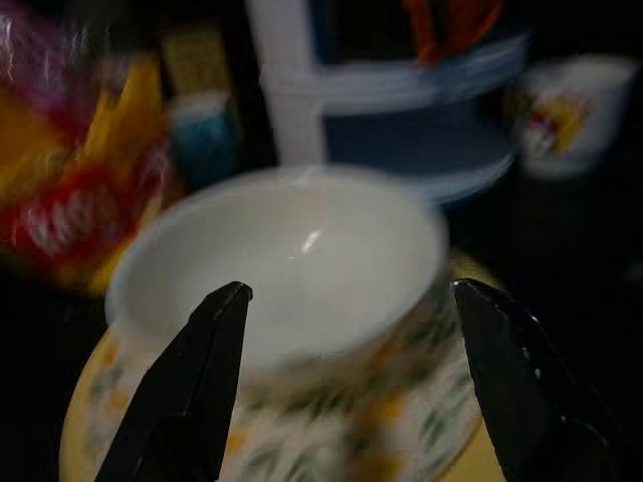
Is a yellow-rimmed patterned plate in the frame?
yes
